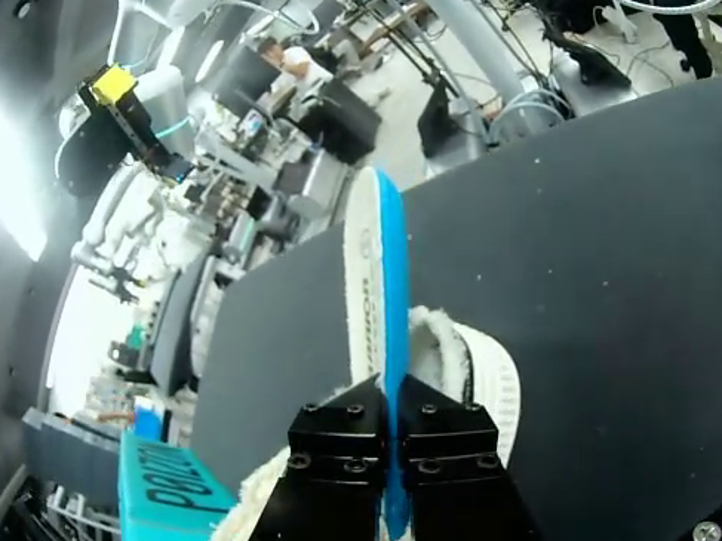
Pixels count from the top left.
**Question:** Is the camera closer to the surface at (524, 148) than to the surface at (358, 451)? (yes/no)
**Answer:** no

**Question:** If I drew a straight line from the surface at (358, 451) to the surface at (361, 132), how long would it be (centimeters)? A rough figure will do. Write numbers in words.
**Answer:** two hundred twenty-six centimetres

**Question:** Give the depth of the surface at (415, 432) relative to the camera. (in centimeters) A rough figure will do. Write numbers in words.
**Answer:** seven centimetres

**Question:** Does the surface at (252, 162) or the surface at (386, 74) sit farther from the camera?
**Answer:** the surface at (386, 74)

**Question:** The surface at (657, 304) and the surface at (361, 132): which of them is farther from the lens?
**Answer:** the surface at (361, 132)

